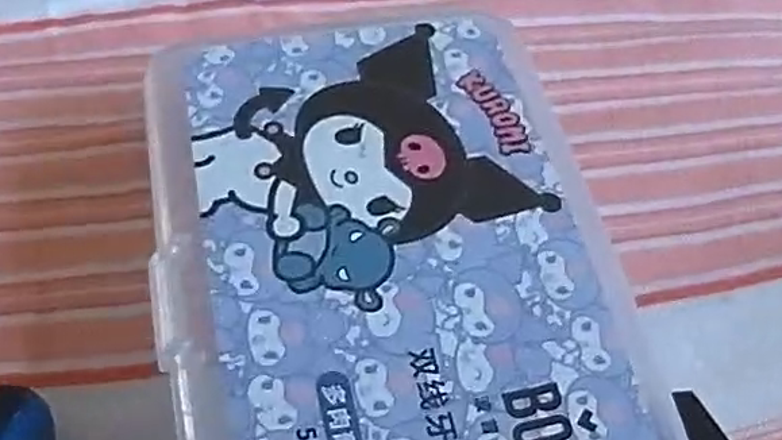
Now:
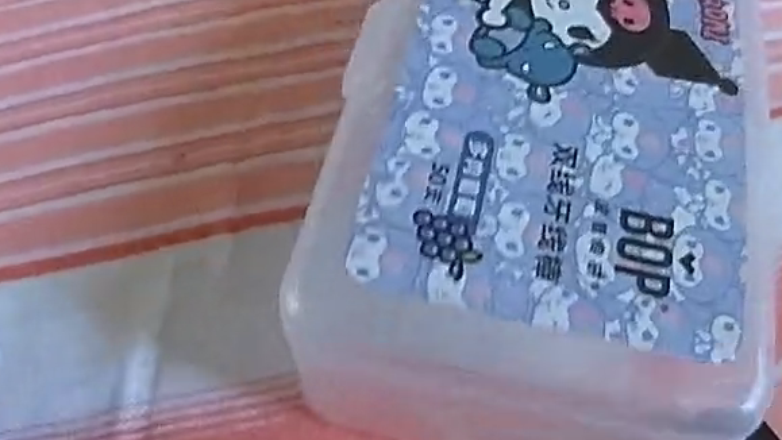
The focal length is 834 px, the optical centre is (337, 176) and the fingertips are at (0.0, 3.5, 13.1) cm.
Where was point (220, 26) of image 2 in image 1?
[65, 158]
